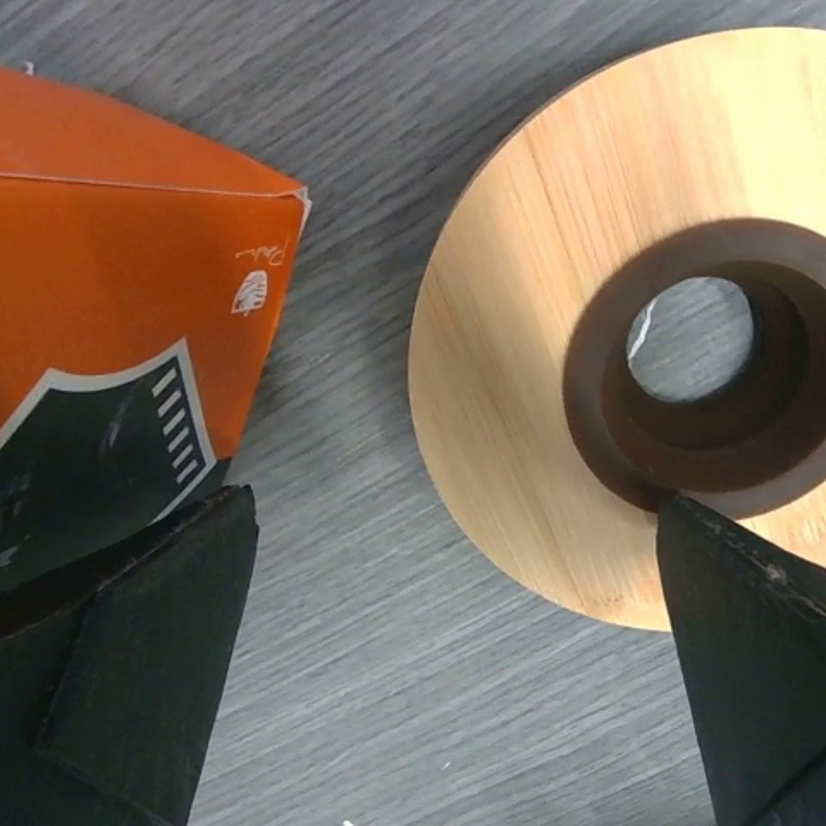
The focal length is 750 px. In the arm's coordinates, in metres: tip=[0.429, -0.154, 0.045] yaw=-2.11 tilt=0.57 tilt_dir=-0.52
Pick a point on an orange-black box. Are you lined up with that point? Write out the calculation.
Orange-black box: pixel (19, 253)
Spot straight below the gripper: (455, 505)
Error right in the picture ≈ -0.045 m
Error up in the picture ≈ 0.055 m
Picture right, in the arm's axes = (cos(yaw), sin(yaw)) = (cos(-2.11), sin(-2.11)) = (-0.513, -0.858)
Picture up, in the arm's axes = (-sin(yaw), cos(yaw)) = (0.858, -0.513)
Move = error right × picture right + error up × picture up = -0.045 × (-0.513, -0.858) + 0.055 × (0.858, -0.513) = (0.070, 0.010) m
New position = tip + move = (0.429, -0.154) + (0.070, 0.010) = (0.499, -0.144) m
Distance to move = √(0.070² + 0.010²) = 0.071 m
Lined up (within 0.02 m)? 0.071 ≥ 0.02, so no
